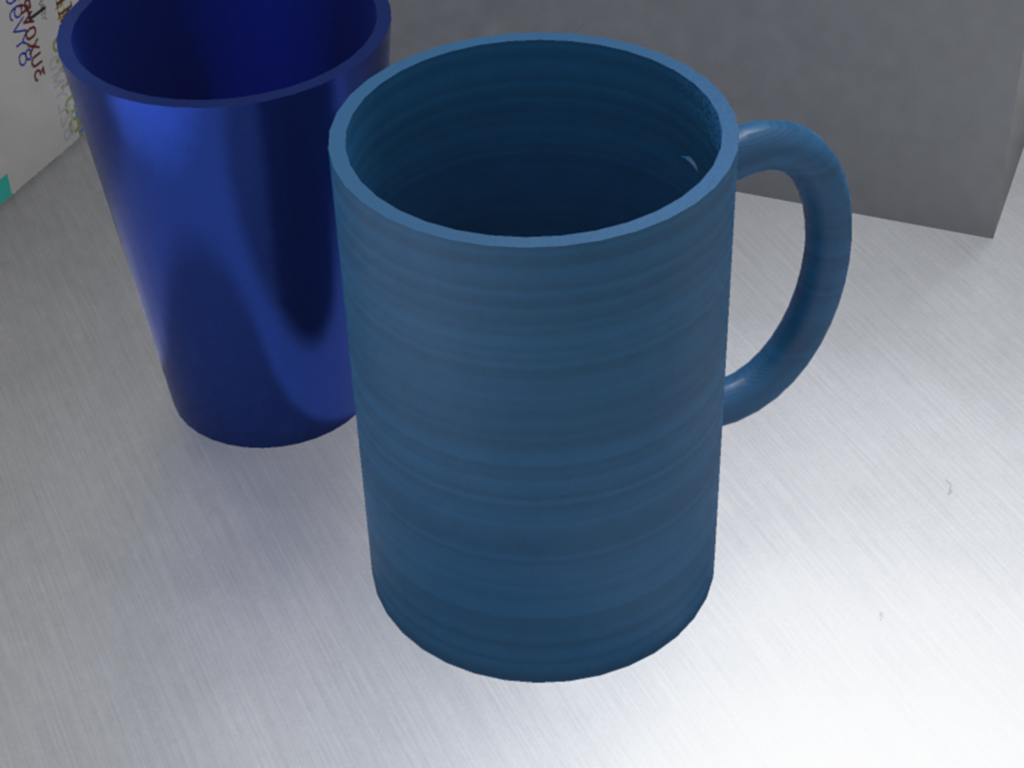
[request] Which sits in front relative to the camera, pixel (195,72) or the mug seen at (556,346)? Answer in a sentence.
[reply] The nearer one is the mug seen at (556,346).
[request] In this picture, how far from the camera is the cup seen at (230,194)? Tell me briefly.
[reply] Depth: 38.3 centimeters.
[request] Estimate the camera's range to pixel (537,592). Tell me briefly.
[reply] Approximately 36.1 centimeters.
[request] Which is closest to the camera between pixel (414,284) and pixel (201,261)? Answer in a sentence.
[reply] I'd say pixel (414,284).
